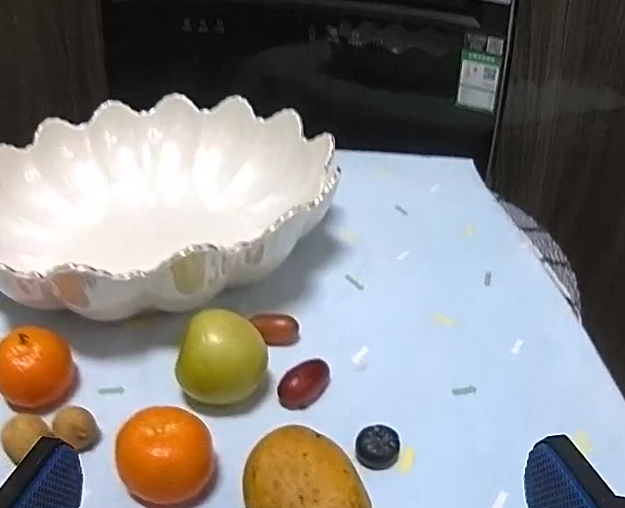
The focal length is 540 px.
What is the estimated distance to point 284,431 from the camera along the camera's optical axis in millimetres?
219

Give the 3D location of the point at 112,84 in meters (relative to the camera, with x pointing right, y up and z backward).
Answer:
(-0.315, 0.272, -0.788)

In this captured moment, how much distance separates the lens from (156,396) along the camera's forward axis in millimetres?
275

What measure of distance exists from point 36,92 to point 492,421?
0.761m

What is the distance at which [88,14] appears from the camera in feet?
2.400

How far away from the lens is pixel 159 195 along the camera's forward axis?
45.7 centimetres

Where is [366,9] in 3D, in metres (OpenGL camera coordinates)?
(0.062, 0.277, -0.565)

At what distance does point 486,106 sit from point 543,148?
0.077 metres

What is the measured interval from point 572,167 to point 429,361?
1.195ft

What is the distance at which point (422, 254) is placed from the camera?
39.6cm

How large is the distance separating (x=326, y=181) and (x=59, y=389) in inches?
8.32

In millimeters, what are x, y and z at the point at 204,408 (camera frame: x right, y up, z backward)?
(-56, -80, -269)

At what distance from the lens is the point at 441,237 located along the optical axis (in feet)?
1.359

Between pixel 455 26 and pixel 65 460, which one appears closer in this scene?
pixel 65 460

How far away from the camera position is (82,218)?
423mm

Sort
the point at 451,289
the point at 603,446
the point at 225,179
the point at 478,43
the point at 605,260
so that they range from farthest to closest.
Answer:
the point at 605,260
the point at 478,43
the point at 225,179
the point at 451,289
the point at 603,446

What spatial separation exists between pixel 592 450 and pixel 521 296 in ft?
0.432

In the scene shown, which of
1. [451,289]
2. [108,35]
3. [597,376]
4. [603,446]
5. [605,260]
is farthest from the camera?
[108,35]

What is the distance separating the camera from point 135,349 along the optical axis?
30.5 cm

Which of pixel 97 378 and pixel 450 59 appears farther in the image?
pixel 450 59

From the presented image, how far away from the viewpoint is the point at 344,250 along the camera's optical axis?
1.310 ft

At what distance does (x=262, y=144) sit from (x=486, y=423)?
29.9cm

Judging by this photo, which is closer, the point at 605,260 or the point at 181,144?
the point at 181,144
